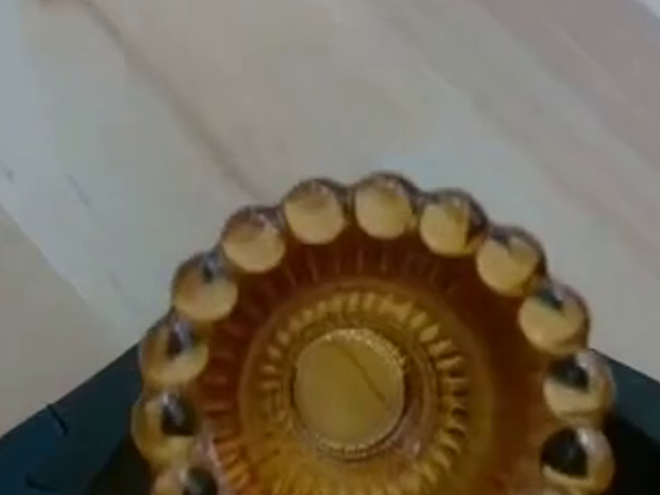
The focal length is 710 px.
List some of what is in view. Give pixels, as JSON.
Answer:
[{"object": "amber glass holder", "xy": [369, 397]}]

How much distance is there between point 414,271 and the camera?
80 millimetres

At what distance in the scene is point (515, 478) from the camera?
3.04 inches

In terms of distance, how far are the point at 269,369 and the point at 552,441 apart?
3.2 cm

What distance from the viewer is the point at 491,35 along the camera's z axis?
0.499 ft

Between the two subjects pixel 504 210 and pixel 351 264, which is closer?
pixel 351 264

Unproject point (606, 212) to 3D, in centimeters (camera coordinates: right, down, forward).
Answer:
(5.7, -0.7, 14.8)

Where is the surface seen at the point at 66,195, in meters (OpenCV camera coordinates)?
(-0.054, -0.011, 0.143)

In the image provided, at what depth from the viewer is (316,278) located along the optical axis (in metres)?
0.081

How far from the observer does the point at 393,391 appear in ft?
0.275

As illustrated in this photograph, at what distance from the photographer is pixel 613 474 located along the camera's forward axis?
7.4cm

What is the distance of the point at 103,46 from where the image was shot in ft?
0.489

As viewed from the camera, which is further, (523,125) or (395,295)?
(523,125)

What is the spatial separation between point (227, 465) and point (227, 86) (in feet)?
0.300

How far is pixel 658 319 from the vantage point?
144 mm

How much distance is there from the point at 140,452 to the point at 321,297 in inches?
1.02
